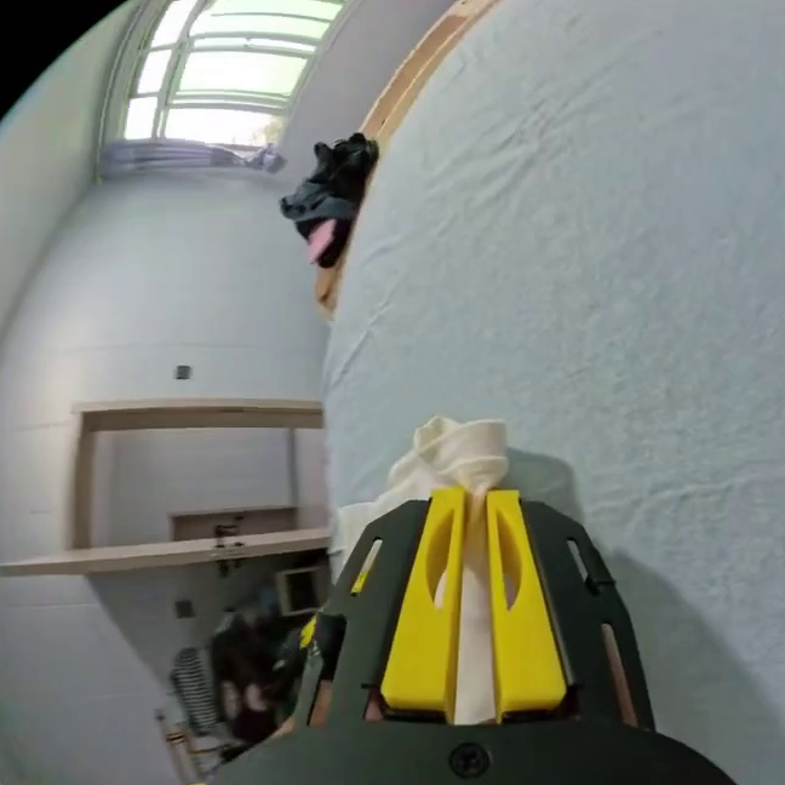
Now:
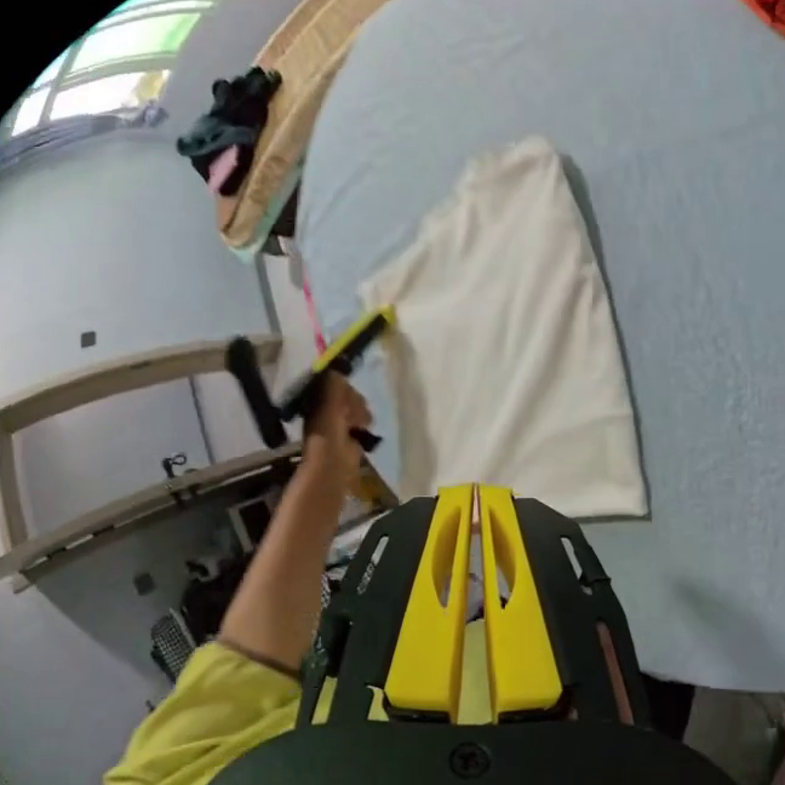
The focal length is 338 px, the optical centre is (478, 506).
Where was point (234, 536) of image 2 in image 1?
[275, 597]
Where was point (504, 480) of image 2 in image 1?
hidden
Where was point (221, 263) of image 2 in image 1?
[316, 330]
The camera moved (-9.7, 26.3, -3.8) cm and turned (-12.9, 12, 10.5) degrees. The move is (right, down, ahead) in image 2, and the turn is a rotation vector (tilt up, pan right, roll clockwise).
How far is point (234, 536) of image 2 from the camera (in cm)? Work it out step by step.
Match in image 1: (275, 597)
Lens distortion: too large to triangulate
Depth ≈ 183.2 cm
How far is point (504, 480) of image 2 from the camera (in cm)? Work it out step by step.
Match in image 1: hidden, so can't triangulate
Depth ≈ 49.5 cm
